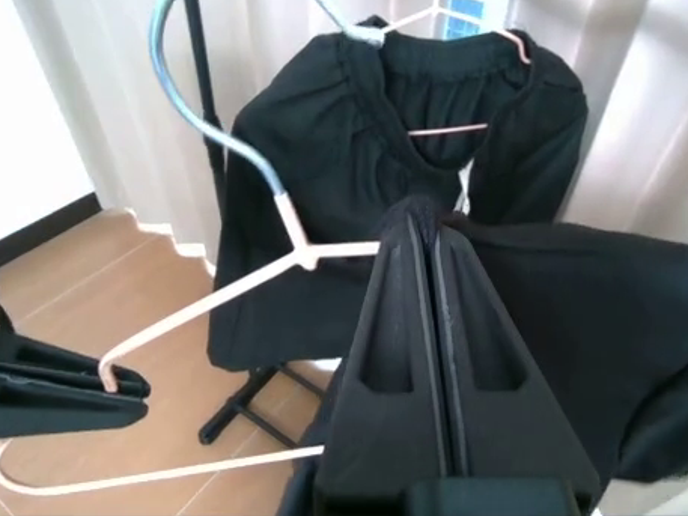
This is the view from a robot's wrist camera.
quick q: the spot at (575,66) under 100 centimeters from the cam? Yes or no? yes
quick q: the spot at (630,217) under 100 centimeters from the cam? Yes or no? yes
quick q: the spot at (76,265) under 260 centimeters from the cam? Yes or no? yes
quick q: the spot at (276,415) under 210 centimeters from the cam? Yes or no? yes
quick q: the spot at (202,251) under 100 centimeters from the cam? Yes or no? no
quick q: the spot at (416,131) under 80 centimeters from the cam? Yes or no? yes
